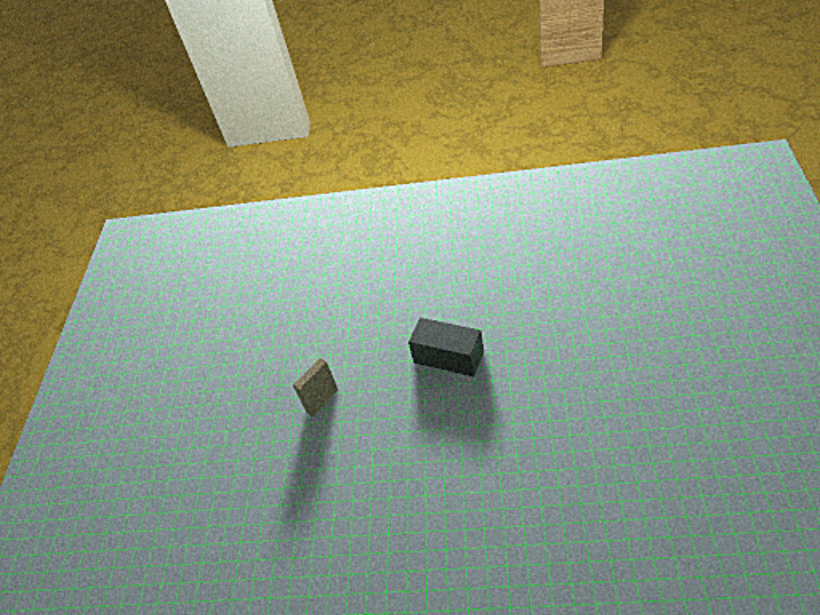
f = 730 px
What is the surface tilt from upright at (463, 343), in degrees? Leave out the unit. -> 89
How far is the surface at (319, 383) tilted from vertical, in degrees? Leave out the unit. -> 1
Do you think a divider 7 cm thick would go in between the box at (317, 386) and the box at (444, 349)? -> Yes
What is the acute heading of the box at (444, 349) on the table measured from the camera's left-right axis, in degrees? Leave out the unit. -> 22
